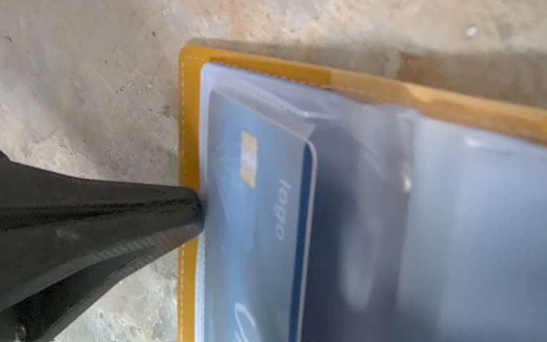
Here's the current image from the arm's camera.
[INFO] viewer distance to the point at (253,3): 12 cm
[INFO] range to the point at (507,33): 8 cm
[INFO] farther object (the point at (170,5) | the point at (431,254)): The point at (170,5)
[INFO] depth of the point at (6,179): 12 cm
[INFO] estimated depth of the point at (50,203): 12 cm
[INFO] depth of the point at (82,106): 20 cm
